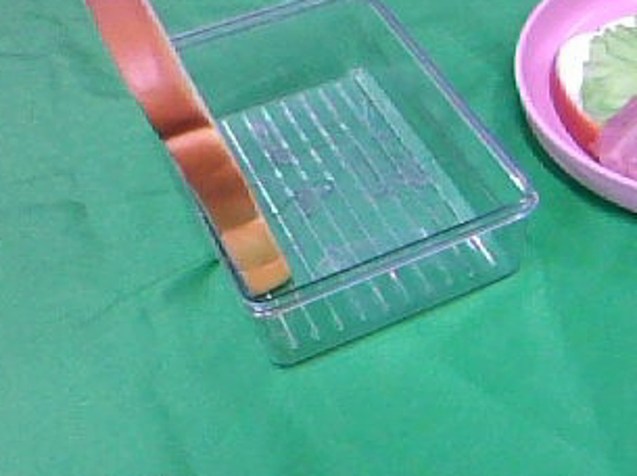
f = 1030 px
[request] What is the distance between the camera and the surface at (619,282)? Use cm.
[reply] 45.4 cm
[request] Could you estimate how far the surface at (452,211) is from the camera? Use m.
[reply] 0.494 m
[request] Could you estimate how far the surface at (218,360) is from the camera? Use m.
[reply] 0.454 m
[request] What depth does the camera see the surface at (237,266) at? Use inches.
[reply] 18.0 in
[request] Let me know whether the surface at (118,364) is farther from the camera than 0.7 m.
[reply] Nope
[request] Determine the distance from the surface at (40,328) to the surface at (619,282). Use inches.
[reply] 10.3 in
